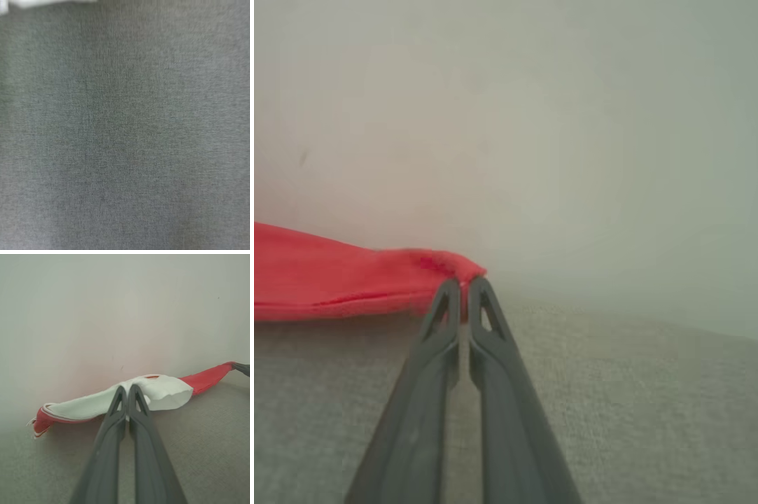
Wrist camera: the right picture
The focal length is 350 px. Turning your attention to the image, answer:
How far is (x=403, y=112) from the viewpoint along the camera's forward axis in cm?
27.8

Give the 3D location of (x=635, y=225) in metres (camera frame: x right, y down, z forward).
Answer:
(0.117, -0.024, 0.325)

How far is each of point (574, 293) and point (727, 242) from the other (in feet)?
0.481

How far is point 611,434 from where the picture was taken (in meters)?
0.126

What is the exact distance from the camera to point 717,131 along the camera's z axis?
28.6 centimetres

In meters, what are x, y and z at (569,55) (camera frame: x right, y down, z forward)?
(0.045, -0.142, 0.261)

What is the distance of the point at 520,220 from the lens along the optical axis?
0.323m

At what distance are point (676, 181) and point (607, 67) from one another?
11.0cm

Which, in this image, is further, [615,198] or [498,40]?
[615,198]

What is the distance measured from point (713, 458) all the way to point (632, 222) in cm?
22.5

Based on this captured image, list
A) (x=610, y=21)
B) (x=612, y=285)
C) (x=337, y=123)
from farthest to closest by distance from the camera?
(x=612, y=285), (x=337, y=123), (x=610, y=21)

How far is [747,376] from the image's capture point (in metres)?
0.183

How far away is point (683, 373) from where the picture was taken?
0.170 metres

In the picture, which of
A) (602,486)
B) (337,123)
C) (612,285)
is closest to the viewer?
(602,486)

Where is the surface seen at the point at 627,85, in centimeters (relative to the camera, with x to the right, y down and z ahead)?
(9.0, -12.4, 27.1)

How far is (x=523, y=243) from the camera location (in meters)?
0.335

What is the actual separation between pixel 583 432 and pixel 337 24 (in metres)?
0.305

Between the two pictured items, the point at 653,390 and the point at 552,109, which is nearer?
the point at 653,390

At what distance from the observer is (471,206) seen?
1.039 feet

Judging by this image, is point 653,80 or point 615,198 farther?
point 615,198

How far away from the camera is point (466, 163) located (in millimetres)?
298

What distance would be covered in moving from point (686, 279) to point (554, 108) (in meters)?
0.212

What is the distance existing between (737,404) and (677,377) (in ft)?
0.093
